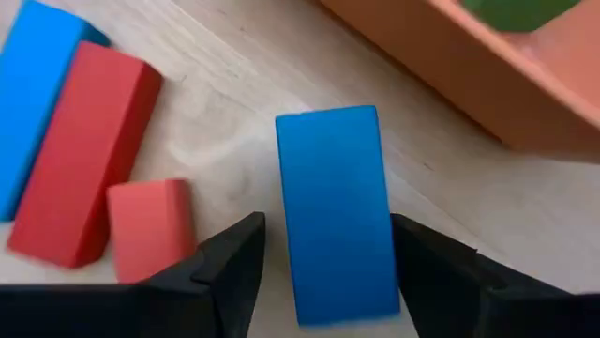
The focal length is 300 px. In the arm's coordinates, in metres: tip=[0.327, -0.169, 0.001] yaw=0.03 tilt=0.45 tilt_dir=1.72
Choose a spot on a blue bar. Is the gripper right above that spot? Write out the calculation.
Blue bar: pixel (334, 207)
Where the gripper would land: (329, 222)
Offset right in the picture: about 0.001 m
Offset up in the picture: about 0.006 m
Picture right, in the arm's axes = (cos(yaw), sin(yaw)) = (cos(0.03), sin(0.03)) = (1.000, 0.030)
Picture up, in the arm's axes = (-sin(yaw), cos(yaw)) = (-0.030, 1.000)
Move = offset right * picture right + offset up * picture up = 0.001 * (1.000, 0.030) + 0.006 * (-0.030, 1.000) = (0.001, 0.006) m
New position = tip + move = (0.327, -0.169) + (0.001, 0.006) = (0.328, -0.163) m
Distance to move = sqrt(0.001^2 + 0.006^2) = 0.006 m
Lined up (within 0.02 m)? 0.006 < 0.02, so yes
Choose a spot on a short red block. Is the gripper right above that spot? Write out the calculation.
Short red block: pixel (150, 225)
Where the gripper would land: (329, 222)
Offset right in the picture: about -0.063 m
Offset up in the picture: about -0.002 m
Picture right, in the arm's axes = (cos(yaw), sin(yaw)) = (cos(0.03), sin(0.03)) = (1.000, 0.030)
Picture up, in the arm's axes = (-sin(yaw), cos(yaw)) = (-0.030, 1.000)
Move = offset right * picture right + offset up * picture up = -0.063 * (1.000, 0.030) + (-0.002) * (-0.030, 1.000) = (-0.063, -0.004) m
New position = tip + move = (0.327, -0.169) + (-0.063, -0.004) = (0.264, -0.173) m
Distance to move = sqrt((-0.063)^2 + (-0.004)^2) = 0.063 m
Lined up (within 0.02 m)? 0.063 >= 0.02, so no
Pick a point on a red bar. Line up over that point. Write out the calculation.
Red bar: pixel (84, 154)
Where the gripper would land: (329, 222)
Offset right in the picture: about -0.086 m
Offset up in the picture: about 0.024 m
Picture right, in the arm's axes = (cos(yaw), sin(yaw)) = (cos(0.03), sin(0.03)) = (1.000, 0.030)
Picture up, in the arm's axes = (-sin(yaw), cos(yaw)) = (-0.030, 1.000)
Move = offset right * picture right + offset up * picture up = -0.086 * (1.000, 0.030) + 0.024 * (-0.030, 1.000) = (-0.087, 0.021) m
New position = tip + move = (0.327, -0.169) + (-0.087, 0.021) = (0.240, -0.148) m
Distance to move = sqrt((-0.087)^2 + 0.021^2) = 0.089 m
Already lined up (within 0.02 m)? 0.089 >= 0.02, so no
